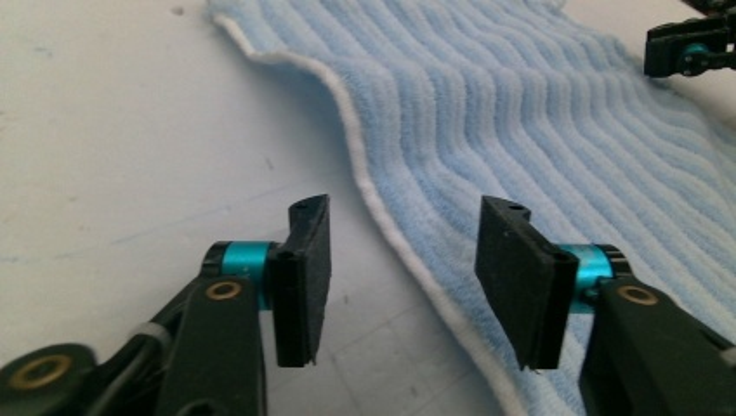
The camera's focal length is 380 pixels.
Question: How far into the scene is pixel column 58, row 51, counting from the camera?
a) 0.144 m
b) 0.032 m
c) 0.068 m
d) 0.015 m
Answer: a

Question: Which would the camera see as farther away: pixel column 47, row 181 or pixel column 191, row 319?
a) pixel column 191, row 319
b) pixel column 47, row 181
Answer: b

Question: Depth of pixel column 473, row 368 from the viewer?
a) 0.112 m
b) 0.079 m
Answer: a

